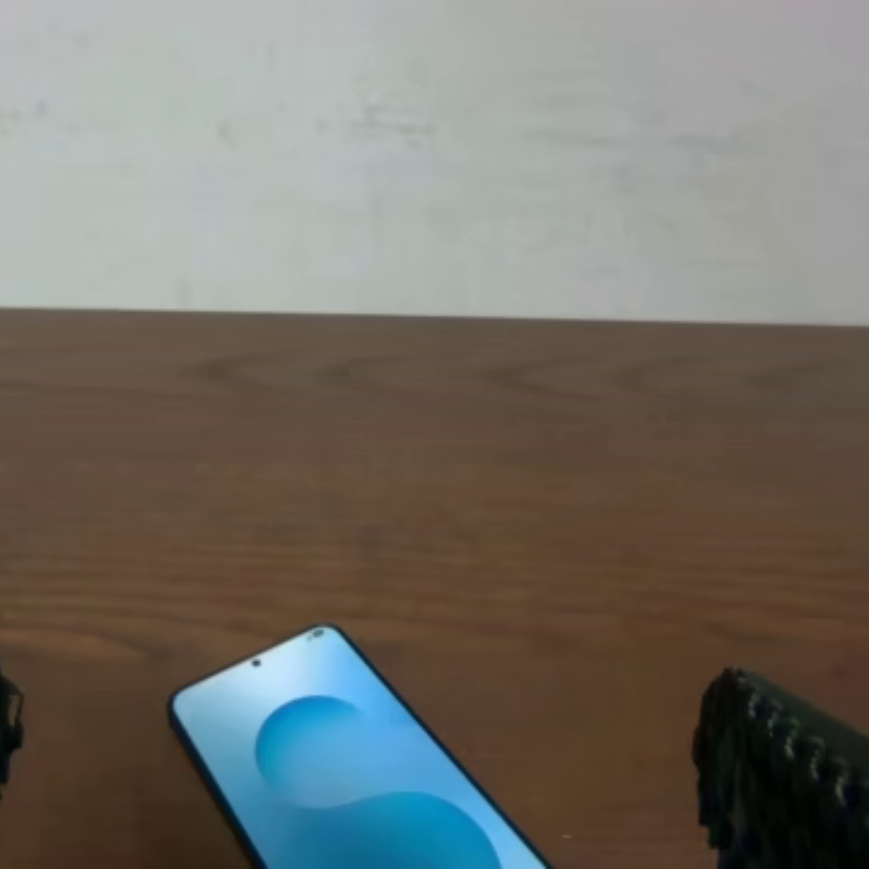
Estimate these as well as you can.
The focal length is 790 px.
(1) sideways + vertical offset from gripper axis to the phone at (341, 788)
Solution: It's 0.4 centimeters left and 14.9 centimeters down in the gripper's frame.
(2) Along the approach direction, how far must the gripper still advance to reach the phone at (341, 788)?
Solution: Around 11.3 centimeters forward.
